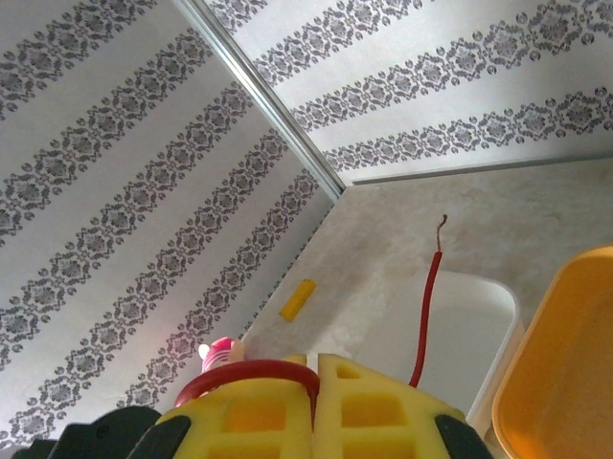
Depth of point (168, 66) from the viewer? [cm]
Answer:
75.4 centimeters or so.
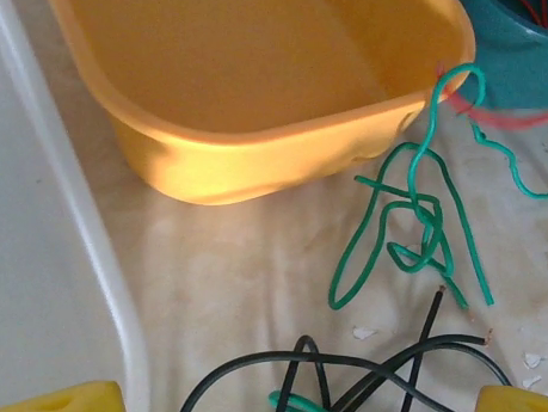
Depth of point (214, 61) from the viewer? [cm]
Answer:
25.0 centimeters or so.
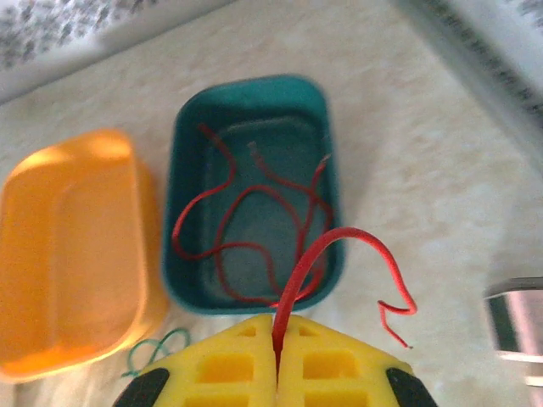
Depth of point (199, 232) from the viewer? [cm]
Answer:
36.0 centimeters or so.
